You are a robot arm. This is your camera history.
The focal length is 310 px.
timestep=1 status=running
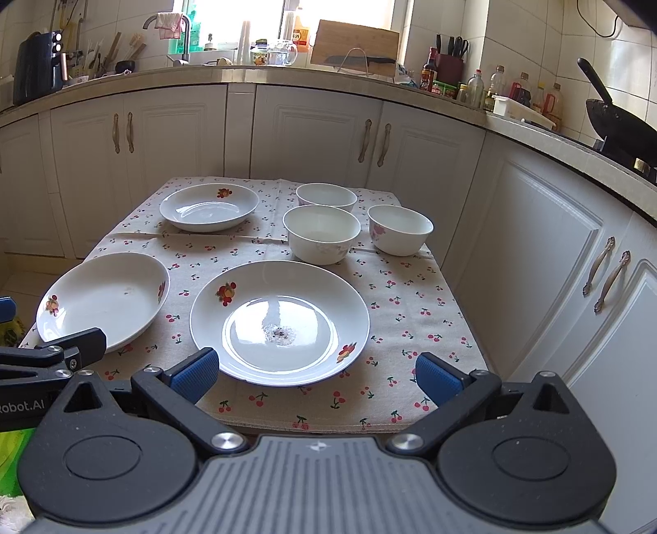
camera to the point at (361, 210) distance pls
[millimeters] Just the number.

607

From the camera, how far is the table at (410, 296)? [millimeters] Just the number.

392

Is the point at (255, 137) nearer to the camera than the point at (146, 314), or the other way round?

point at (146, 314)

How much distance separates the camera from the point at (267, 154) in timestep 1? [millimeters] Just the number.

871

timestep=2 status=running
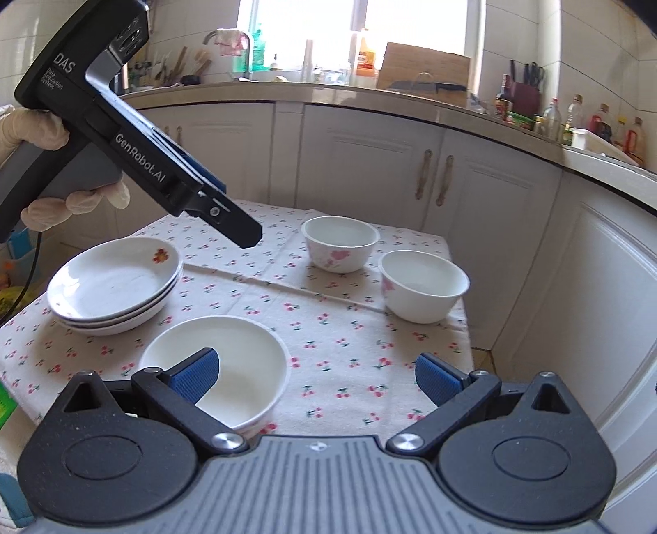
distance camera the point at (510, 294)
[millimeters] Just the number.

838

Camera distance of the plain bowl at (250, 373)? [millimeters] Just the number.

249

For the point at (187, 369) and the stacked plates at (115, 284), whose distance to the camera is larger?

stacked plates at (115, 284)

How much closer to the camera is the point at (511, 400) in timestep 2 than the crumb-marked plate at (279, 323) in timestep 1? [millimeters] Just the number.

245

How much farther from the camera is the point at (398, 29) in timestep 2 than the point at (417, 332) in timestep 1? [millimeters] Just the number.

611

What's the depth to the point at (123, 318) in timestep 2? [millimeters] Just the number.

245

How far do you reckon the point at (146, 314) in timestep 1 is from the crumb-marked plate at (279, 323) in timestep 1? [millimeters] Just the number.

153

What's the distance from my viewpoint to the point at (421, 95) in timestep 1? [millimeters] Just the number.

722

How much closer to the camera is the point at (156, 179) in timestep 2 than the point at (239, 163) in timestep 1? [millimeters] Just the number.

771

